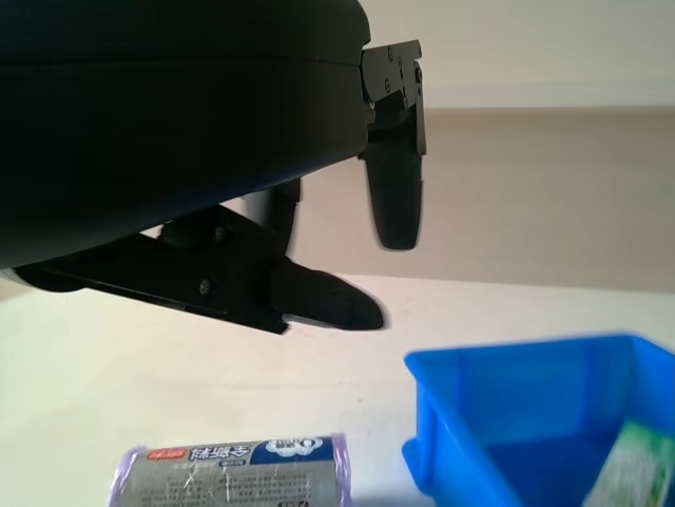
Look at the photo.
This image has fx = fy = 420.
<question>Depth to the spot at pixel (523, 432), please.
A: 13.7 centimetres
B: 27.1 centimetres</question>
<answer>B</answer>
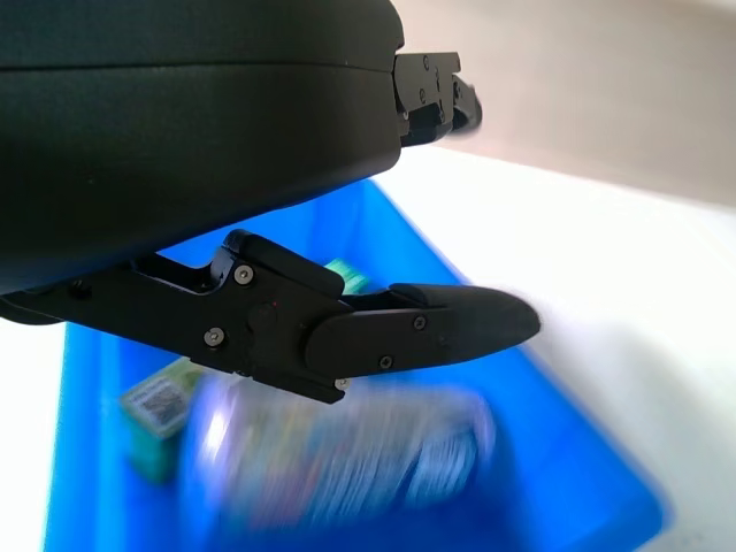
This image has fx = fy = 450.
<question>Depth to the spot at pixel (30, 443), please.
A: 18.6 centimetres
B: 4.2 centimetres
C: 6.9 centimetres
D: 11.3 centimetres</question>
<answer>A</answer>
